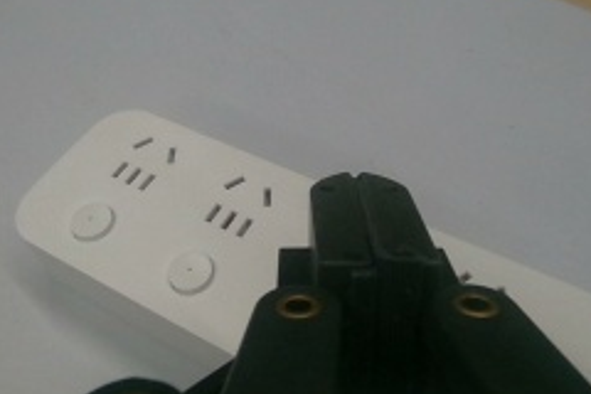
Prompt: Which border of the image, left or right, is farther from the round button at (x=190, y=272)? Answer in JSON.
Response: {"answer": "right"}

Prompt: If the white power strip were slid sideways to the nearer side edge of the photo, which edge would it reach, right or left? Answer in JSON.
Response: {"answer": "left"}

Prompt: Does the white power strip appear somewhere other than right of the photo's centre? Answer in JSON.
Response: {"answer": "yes"}

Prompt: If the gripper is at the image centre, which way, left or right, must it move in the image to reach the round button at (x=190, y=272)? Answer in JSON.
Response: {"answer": "left"}

